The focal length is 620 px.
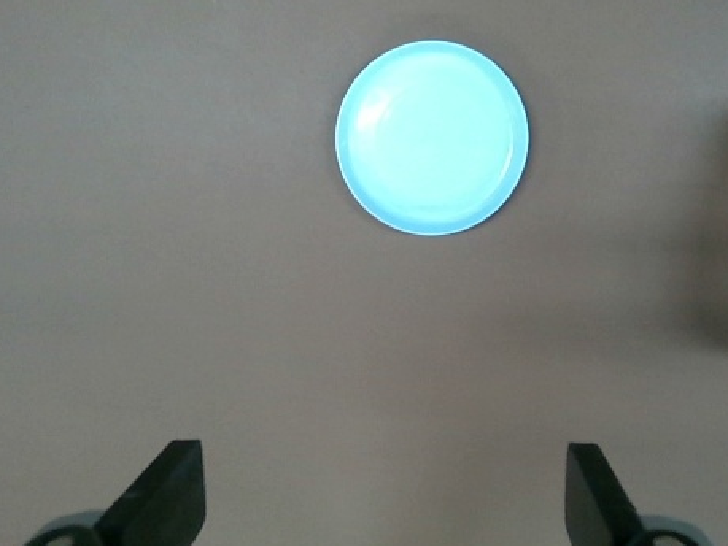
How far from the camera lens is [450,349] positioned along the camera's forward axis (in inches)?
25.26

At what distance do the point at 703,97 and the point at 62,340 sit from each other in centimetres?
70.8

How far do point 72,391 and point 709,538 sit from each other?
712mm

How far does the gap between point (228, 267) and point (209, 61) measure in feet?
0.685

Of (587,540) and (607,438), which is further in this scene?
(607,438)

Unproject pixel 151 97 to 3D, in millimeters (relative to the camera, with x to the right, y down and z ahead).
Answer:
(-212, -177, 633)

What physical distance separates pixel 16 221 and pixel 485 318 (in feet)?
1.648

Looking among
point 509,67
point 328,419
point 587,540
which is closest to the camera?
point 587,540

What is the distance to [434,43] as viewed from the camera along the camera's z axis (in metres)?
0.567

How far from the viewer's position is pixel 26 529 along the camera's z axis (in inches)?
29.60

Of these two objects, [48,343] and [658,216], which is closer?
[658,216]

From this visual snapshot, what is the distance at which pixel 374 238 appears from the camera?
63.0cm

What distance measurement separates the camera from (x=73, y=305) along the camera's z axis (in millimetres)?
690

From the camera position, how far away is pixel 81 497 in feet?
2.410

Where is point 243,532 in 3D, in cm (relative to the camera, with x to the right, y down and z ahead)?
(-13.2, 29.0, 71.7)

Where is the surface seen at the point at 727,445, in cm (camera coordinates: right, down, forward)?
(38.3, 18.3, 62.1)

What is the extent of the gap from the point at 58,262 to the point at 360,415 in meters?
0.359

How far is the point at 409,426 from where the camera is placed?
0.665 meters

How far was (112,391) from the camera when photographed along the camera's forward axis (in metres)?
0.703

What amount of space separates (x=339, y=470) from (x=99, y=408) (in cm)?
27.2

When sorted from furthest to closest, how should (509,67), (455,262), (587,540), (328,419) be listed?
(328,419), (455,262), (509,67), (587,540)

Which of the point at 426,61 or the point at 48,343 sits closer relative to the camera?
the point at 426,61

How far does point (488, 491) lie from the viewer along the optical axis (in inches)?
26.24
